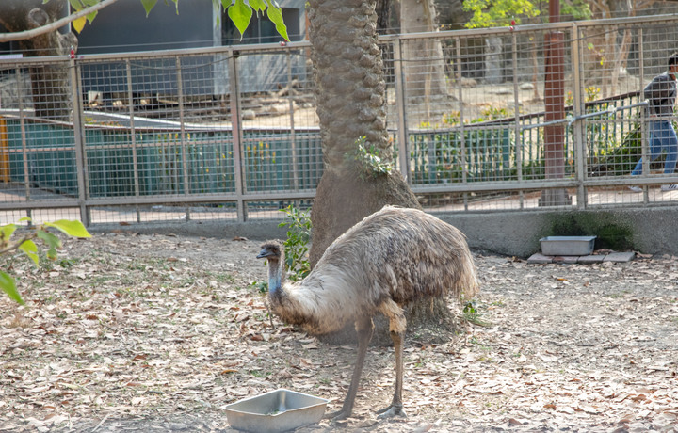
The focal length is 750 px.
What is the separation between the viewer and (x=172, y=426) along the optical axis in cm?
459

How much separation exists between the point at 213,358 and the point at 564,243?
4972 mm

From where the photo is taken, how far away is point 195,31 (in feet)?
63.8

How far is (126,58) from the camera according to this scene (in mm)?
10039

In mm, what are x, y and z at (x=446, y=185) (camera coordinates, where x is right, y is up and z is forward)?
(1372, 389, 9586)

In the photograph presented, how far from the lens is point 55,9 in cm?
1365

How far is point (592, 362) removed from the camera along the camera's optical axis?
5.71 m

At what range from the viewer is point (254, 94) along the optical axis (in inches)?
799

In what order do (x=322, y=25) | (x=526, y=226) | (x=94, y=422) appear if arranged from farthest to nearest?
1. (x=526, y=226)
2. (x=322, y=25)
3. (x=94, y=422)

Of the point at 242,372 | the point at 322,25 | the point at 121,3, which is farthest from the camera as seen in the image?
the point at 121,3

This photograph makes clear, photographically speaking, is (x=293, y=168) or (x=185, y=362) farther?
(x=293, y=168)

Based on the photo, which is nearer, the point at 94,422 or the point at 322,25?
the point at 94,422

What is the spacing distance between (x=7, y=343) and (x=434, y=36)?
581 cm

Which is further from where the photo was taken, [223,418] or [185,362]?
[185,362]

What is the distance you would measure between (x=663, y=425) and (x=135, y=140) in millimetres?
7824

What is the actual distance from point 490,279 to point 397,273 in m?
3.62

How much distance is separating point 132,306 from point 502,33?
5.48m

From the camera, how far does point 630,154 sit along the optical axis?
935 cm

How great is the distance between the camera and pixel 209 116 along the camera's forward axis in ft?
34.3

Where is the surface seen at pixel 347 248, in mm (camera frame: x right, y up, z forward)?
(60, -217, 5027)

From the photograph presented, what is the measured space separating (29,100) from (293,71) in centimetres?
686

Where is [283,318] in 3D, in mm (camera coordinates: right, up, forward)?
(-332, -617, 4547)

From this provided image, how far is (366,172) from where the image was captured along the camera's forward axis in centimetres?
655
